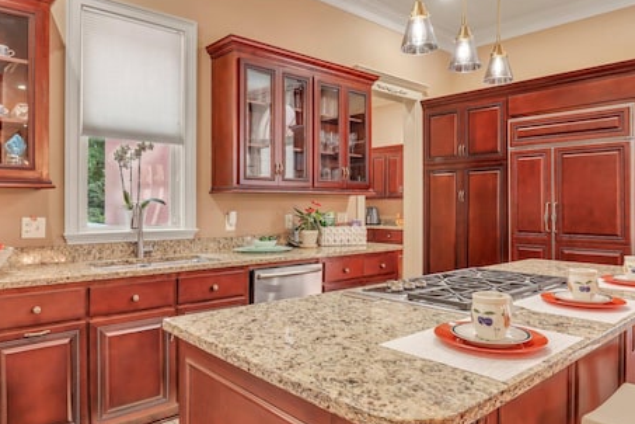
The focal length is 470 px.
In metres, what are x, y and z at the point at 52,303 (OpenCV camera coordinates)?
(-1.22, 0.42, 2.18)

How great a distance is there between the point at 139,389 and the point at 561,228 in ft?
10.9

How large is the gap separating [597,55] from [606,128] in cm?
119

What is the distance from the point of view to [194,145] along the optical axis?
324 cm

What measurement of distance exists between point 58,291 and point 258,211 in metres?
1.69

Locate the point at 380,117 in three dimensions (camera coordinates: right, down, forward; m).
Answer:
(1.01, -1.51, 7.44)

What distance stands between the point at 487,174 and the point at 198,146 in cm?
266

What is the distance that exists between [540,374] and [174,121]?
2.81m

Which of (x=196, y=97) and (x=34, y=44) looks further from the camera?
(x=196, y=97)

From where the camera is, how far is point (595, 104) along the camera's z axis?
364cm

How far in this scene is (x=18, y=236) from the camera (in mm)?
2566

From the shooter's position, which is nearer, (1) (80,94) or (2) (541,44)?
(1) (80,94)

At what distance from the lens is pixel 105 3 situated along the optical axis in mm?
2824

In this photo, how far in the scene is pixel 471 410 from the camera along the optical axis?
782 millimetres

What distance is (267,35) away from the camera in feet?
12.1

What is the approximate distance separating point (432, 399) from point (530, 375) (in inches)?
9.8

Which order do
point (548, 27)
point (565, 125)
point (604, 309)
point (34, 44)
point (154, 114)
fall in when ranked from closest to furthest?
point (604, 309) < point (34, 44) < point (154, 114) < point (565, 125) < point (548, 27)

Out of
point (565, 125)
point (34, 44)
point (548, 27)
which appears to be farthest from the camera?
point (548, 27)

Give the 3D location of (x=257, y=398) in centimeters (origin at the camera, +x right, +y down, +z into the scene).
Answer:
(-13, 41, 105)

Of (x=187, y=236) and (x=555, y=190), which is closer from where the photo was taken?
(x=187, y=236)

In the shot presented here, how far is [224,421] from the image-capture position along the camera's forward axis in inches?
45.5

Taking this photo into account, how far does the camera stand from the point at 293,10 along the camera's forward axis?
12.6 ft

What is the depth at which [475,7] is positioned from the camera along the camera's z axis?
14.7ft
